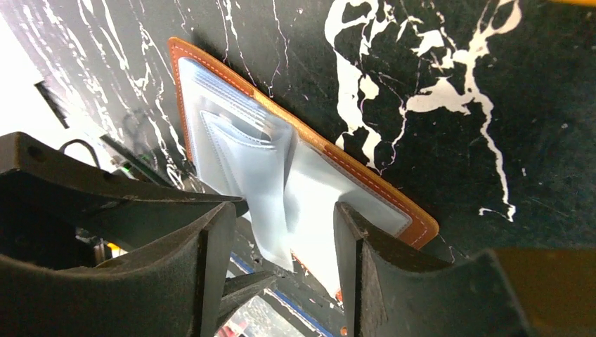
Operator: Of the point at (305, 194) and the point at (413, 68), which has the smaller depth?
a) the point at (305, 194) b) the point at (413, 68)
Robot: b) the point at (413, 68)
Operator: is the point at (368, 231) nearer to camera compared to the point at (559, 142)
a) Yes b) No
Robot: b) No
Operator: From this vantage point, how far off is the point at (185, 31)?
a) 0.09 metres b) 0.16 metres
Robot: b) 0.16 metres
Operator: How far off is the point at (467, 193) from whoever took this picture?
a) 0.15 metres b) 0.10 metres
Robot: b) 0.10 metres
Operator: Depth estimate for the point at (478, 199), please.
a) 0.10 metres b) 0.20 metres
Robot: a) 0.10 metres
